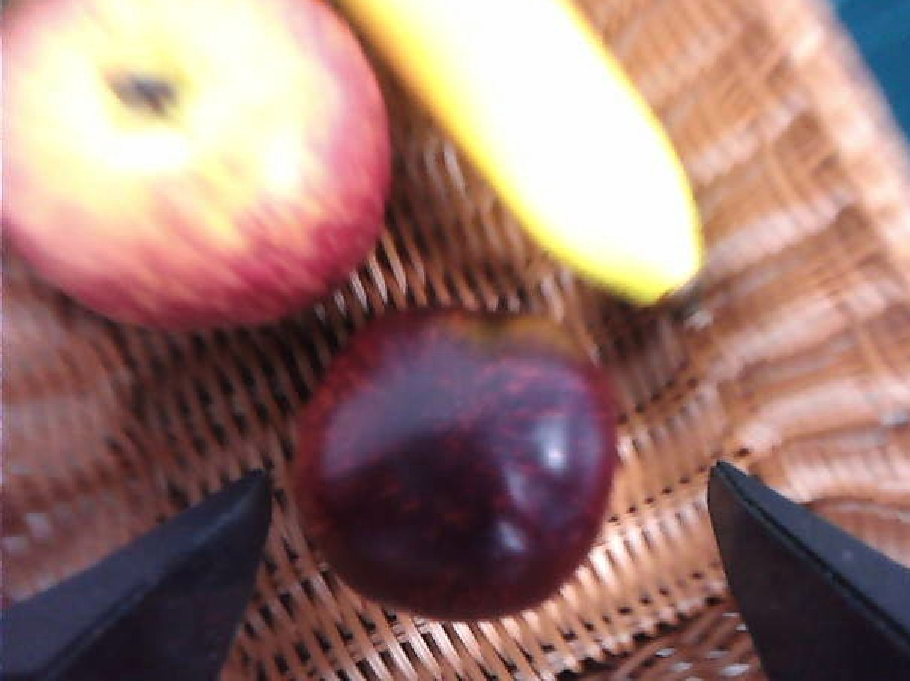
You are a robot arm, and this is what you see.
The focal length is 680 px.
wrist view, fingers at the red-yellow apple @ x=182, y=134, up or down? It has to go up to point at the red-yellow apple @ x=182, y=134.
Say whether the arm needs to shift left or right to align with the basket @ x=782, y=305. The basket @ x=782, y=305? right.
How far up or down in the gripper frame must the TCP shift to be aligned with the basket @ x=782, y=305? Target offset 22 millimetres up.
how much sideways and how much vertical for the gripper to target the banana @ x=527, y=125 That's 6 millimetres right and 60 millimetres up.
